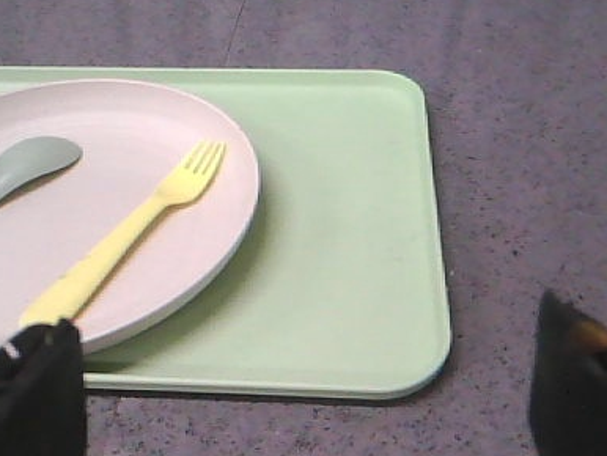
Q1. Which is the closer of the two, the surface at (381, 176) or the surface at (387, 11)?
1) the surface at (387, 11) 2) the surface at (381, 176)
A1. 2) the surface at (381, 176)

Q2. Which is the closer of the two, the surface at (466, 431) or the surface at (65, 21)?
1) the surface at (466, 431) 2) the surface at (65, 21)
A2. 1) the surface at (466, 431)

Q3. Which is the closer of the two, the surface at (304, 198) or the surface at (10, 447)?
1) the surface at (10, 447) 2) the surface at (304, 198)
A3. 1) the surface at (10, 447)

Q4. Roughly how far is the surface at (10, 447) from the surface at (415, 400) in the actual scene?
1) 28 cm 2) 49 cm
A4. 1) 28 cm

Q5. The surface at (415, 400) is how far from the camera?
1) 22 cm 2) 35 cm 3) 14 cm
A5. 2) 35 cm

